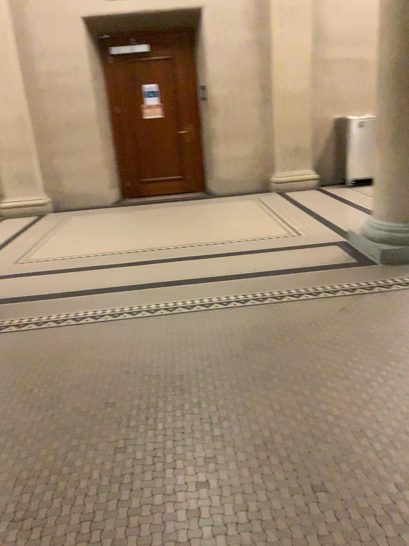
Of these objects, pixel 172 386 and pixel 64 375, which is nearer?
pixel 172 386

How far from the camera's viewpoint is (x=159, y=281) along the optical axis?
142 inches

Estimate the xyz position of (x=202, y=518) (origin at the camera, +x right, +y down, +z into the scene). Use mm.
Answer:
(-4, 815, 1473)

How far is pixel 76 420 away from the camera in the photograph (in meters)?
2.01

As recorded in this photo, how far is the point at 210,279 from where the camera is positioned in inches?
140

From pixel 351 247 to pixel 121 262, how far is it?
2055mm

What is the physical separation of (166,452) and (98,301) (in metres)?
1.76

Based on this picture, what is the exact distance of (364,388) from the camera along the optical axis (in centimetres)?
206

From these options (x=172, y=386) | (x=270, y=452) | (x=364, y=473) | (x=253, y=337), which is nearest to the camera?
(x=364, y=473)

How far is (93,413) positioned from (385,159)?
2795 mm

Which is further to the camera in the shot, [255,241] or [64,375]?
[255,241]

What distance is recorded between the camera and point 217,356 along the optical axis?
244cm

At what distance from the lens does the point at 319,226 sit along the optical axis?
187 inches

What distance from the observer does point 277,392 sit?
82.0 inches

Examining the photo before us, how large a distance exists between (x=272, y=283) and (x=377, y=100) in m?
1.61

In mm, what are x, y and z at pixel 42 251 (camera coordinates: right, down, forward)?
(-1656, -158, 4668)

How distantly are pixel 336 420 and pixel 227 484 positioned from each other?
55 cm

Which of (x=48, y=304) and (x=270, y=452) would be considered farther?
(x=48, y=304)

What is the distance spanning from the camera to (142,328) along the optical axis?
9.32 ft

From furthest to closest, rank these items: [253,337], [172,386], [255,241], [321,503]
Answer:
1. [255,241]
2. [253,337]
3. [172,386]
4. [321,503]

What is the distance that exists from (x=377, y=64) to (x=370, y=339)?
2.17 metres

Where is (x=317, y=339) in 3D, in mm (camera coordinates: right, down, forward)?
(635, 402, 2529)

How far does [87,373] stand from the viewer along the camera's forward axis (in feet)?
7.81
